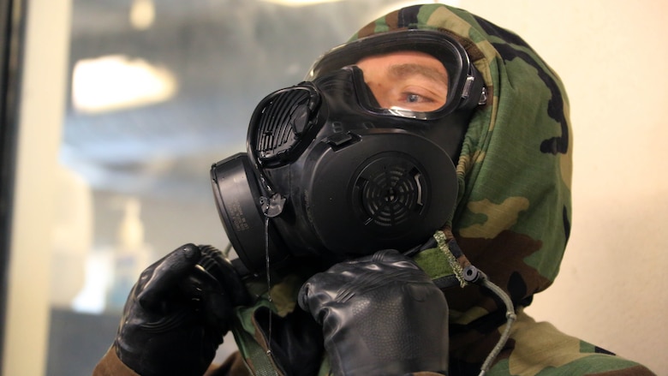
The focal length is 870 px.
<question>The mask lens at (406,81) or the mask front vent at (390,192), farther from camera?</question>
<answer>the mask lens</answer>
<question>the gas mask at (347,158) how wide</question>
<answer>roughly 16.4cm</answer>
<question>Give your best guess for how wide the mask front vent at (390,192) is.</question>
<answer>roughly 6.0cm</answer>
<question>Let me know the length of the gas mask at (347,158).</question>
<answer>roughly 24.6cm</answer>
